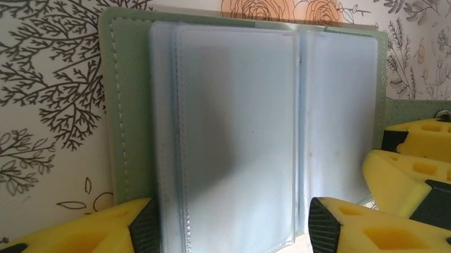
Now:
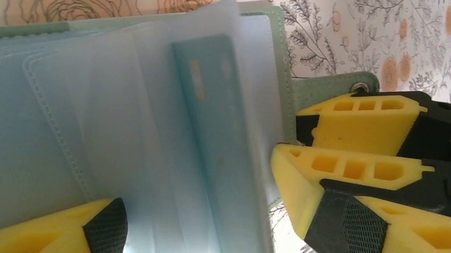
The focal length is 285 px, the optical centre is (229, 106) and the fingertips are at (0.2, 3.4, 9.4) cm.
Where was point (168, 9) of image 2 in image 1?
[312, 20]
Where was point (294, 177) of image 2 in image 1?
[393, 176]
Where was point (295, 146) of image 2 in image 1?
[392, 152]
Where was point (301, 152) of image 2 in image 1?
[398, 157]
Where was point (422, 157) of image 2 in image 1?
out of view
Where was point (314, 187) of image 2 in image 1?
[420, 184]
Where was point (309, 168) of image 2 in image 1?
[410, 170]
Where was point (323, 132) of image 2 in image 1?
[409, 148]
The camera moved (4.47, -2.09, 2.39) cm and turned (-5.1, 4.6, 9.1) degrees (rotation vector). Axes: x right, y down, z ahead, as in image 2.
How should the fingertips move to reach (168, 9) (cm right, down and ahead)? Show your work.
Same point in image 1: (312, 20)
Lens distortion: small
With the camera's turn undone = (312, 20) rotated by (5.1, -4.6, -9.1) degrees = (273, -17)
Shift in x = 273 - 168 = 105 px
Pixels from centre = 273 - 229 = 44 px
Depth = (focal length × move right - pixels from centre × move ahead) / shift = (285 × 4.47 - 44 × 2.39) / 105 = (1273.95 - 105.16) / 105 = 1168.79 / 105 = 11.1 cm
Right of the camera = (x - centre x) × depth / focal length = (168 - 229) × 11.1 / 285 = -2.4 cm
Down from the camera = (y - centre y) × depth / focal length = (9 - 106) × 11.1 / 285 = -3.8 cm
Offset = (right, down, depth) - fingertips = (-2.4, -3.8, 11.1) - (0.2, 3.4, 9.4) = (-2.6, -7.2, 1.7) cm
Would the fingertips close on that exact spot? no
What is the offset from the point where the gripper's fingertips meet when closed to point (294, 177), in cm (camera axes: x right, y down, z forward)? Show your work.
Same point in image 1: (393, 176)
Lens distortion: small
With the camera's turn undone = (393, 176) rotated by (5.1, -4.6, -9.1) degrees = (368, 124)
Shift in x = 368 - 294 = 74 px
Pixels from centre = 368 - 229 = 139 px
Depth = (focal length × move right - pixels from centre × move ahead) / shift = (285 × 4.47 - 139 × 2.39) / 74 = (1273.95 - 332.21) / 74 = 941.74 / 74 = 12.7 cm
Right of the camera = (x - centre x) × depth / focal length = (294 - 229) × 12.7 / 285 = 2.9 cm
Down from the camera = (y - centre y) × depth / focal length = (177 - 106) × 12.7 / 285 = 3.2 cm
Offset = (right, down, depth) - fingertips = (2.9, 3.2, 12.7) - (0.2, 3.4, 9.4) = (2.7, -0.2, 3.3) cm
Would the fingertips close on that exact spot? no
